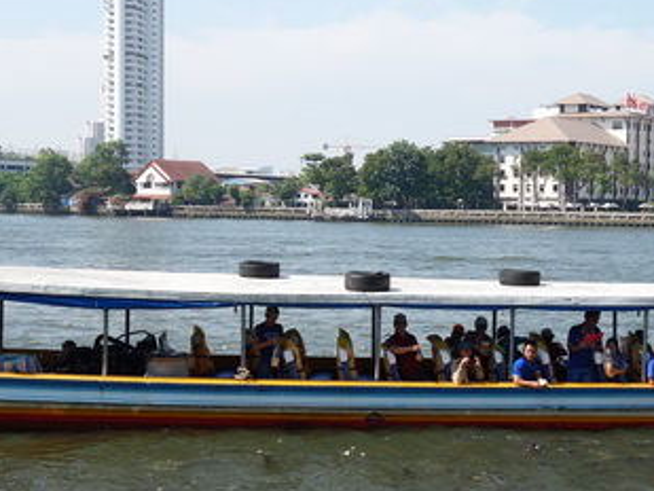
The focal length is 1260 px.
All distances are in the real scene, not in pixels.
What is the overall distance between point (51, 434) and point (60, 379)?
3.44 ft

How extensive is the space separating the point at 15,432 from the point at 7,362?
104cm

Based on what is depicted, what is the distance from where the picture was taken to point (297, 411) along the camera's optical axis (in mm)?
17524

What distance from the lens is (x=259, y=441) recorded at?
1750 cm

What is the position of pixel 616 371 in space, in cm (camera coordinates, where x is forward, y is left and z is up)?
(1776, -414, -180)

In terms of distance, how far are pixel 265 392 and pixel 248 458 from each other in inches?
42.9

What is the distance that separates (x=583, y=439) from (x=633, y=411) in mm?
813

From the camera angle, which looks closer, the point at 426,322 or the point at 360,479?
the point at 360,479

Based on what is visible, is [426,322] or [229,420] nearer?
[229,420]

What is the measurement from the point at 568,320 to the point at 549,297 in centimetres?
842

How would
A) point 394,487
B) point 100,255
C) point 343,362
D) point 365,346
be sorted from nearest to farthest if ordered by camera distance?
point 394,487 → point 343,362 → point 365,346 → point 100,255

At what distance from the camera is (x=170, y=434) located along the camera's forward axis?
17.9 meters

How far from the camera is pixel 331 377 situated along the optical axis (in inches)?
740

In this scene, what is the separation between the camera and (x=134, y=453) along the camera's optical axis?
55.7ft

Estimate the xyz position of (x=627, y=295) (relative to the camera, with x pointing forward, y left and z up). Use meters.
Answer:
(17.52, -4.23, -0.70)

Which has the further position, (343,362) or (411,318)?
(411,318)

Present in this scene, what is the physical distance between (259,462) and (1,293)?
4178mm

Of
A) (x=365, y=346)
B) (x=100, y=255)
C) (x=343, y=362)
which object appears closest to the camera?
(x=343, y=362)

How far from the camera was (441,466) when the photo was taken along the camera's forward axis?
1621 cm

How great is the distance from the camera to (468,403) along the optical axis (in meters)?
17.4

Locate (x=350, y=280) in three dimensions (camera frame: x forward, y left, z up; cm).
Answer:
(1780, -34, -50)

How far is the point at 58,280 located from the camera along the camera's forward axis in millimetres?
17579

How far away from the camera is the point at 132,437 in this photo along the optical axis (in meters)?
17.8
